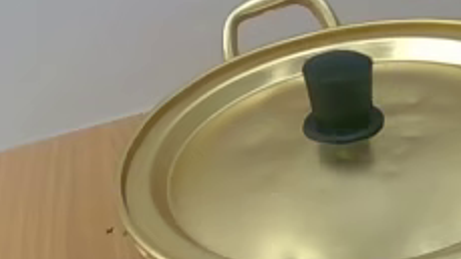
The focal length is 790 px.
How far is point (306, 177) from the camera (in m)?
0.255
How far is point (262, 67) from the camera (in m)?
0.337
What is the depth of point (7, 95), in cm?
48.1
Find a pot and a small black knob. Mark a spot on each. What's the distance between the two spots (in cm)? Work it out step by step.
Pot: pixel (369, 195), depth ≈ 24.0 cm
Small black knob: pixel (337, 75), depth ≈ 25.7 cm
Offset in the image plane ≈ 3.9 cm
Depth offset = 25.7 − 24.0 = 1.7 cm
Total distance = √(offset in the image plane² + depth offset²) = √(3.9² + 1.7²) = 4.3 cm
